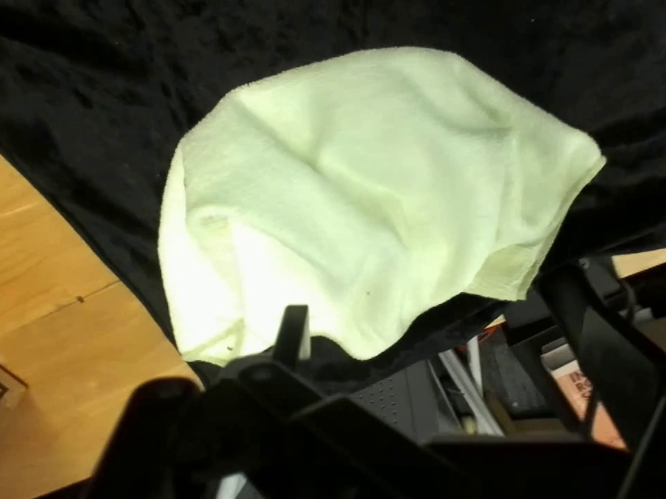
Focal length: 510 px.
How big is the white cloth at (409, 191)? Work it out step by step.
Real span ≈ 25.9 cm
Opposite edges: (160, 260), (593, 142)
Span in the image = √((593 - 160)² + (260 - 142)²) = 449 px
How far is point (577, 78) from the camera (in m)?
0.273
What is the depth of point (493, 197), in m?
0.267
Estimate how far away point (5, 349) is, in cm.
36.9
